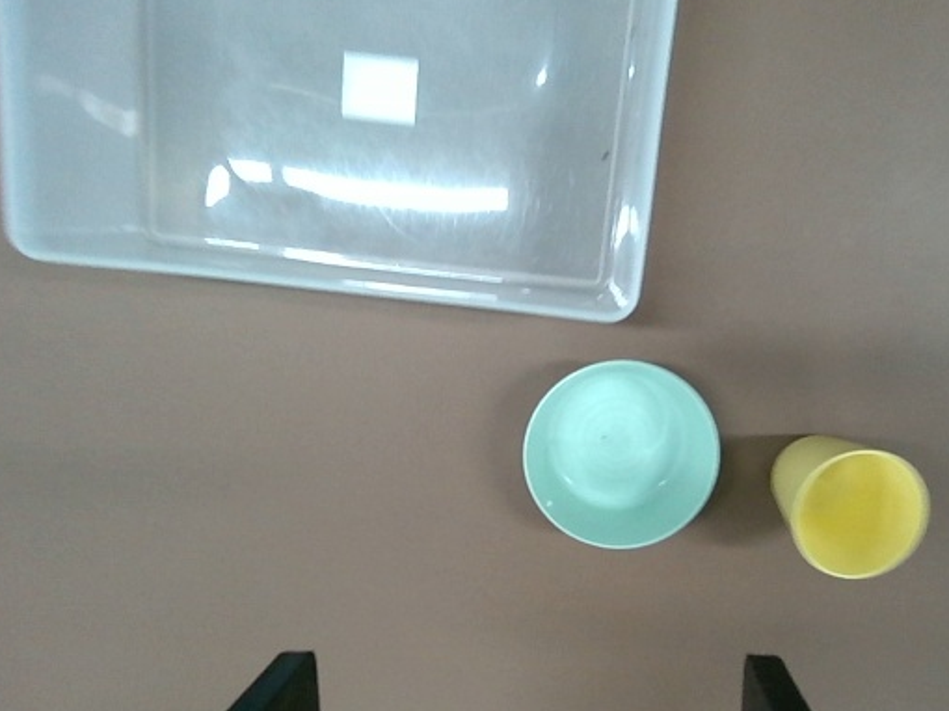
**gripper aperture needed for the small white label located at [376, 82]?**
That'd be about 0.043 meters.

**Tell me how far into the scene the small white label located at [376, 82] sits, measured from the camera.**
Around 0.432 meters.

